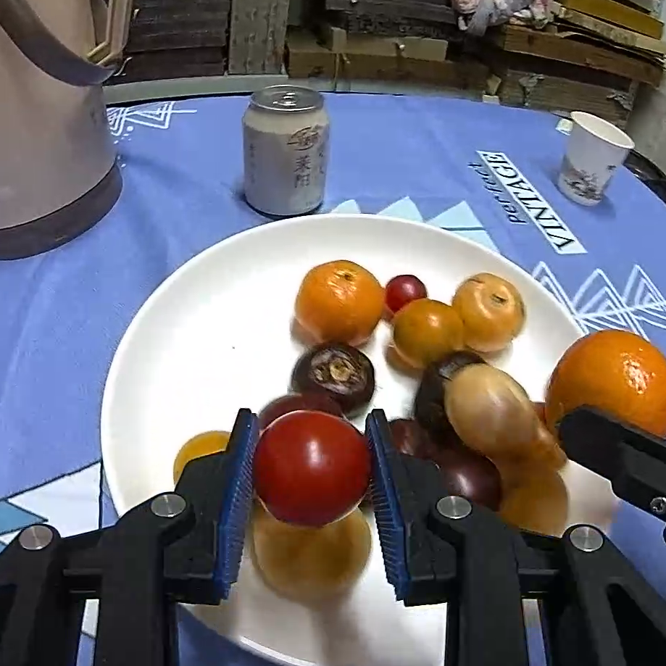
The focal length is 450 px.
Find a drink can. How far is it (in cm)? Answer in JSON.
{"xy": [285, 153], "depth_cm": 29.8}
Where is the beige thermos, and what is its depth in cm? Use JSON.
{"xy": [14, 56], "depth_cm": 19.7}
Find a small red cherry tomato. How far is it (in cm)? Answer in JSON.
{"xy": [406, 291], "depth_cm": 24.9}
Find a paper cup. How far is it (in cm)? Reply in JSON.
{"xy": [593, 157], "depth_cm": 36.0}
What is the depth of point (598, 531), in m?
0.06
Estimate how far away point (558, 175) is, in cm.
42.2
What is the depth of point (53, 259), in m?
0.30
